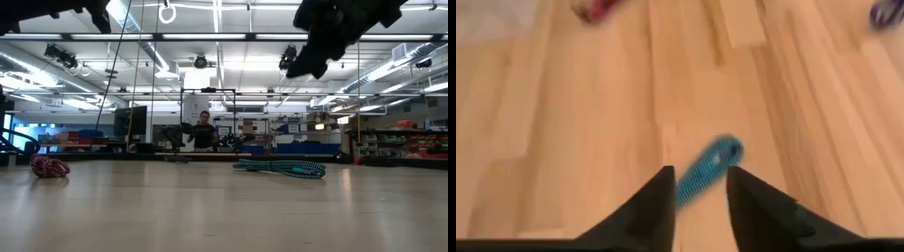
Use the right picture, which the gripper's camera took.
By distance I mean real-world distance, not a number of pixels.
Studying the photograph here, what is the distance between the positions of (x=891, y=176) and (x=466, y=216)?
39.4 centimetres

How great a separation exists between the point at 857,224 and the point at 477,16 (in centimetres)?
54.4

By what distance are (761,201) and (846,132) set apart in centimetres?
24.7

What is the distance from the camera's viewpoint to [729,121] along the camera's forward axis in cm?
30.1

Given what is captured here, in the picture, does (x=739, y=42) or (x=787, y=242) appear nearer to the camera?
(x=787, y=242)

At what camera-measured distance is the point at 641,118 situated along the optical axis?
1.029ft

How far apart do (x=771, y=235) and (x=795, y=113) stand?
0.248 metres

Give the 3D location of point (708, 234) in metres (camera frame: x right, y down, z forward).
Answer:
(0.024, 0.091, 0.250)

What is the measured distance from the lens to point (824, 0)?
368 mm

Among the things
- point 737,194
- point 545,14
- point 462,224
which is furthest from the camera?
point 545,14

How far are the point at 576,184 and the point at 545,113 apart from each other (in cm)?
9.9

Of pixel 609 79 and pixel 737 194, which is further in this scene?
pixel 609 79

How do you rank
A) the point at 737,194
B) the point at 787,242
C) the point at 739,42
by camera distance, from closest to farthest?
the point at 787,242 < the point at 737,194 < the point at 739,42

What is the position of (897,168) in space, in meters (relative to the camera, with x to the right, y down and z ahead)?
(0.191, 0.037, 0.260)

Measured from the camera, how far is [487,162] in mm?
308

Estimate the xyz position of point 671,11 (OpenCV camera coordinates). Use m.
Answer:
(-0.012, -0.151, 0.390)

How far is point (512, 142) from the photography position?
317 millimetres

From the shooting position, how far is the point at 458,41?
1.351 feet

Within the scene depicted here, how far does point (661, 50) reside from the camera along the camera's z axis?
14.07 inches

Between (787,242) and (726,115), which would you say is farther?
(726,115)

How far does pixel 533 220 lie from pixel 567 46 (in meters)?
0.218

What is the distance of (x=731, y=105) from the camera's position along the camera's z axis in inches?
12.18

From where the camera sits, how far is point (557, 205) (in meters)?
0.277
